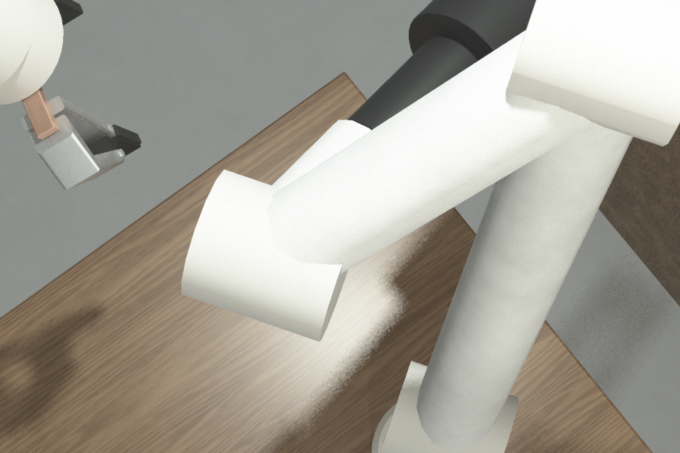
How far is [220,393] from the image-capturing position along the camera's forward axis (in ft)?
3.494

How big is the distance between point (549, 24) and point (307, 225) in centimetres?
14.7

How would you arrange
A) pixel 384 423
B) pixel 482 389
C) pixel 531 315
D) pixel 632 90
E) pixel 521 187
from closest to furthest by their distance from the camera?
1. pixel 632 90
2. pixel 521 187
3. pixel 531 315
4. pixel 482 389
5. pixel 384 423

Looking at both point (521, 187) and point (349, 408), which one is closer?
point (521, 187)

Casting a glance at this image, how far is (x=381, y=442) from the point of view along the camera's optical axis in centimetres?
102.3

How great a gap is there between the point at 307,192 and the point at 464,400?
0.205 meters

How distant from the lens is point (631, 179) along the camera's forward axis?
1738 mm

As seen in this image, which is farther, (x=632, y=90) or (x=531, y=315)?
(x=531, y=315)

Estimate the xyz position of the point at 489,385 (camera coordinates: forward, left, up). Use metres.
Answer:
(0.803, -0.078, -0.083)

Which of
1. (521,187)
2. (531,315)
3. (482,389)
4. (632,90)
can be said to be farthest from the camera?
(482,389)

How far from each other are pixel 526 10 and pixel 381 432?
0.377m

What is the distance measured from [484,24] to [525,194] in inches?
4.27

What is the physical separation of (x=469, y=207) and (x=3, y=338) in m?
0.922

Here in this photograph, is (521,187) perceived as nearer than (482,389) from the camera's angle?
Yes

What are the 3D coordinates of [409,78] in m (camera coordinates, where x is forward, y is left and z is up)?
(0.732, -0.033, 0.071)

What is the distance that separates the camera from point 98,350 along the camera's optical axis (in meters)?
1.071

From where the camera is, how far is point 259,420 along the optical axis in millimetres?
1061

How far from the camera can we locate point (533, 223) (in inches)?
26.56

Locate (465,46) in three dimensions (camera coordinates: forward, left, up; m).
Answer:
(0.744, -0.061, 0.087)

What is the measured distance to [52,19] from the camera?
0.749 m

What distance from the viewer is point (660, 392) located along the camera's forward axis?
72.64 inches

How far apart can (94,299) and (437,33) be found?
0.420m

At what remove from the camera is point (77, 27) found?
1.951 metres
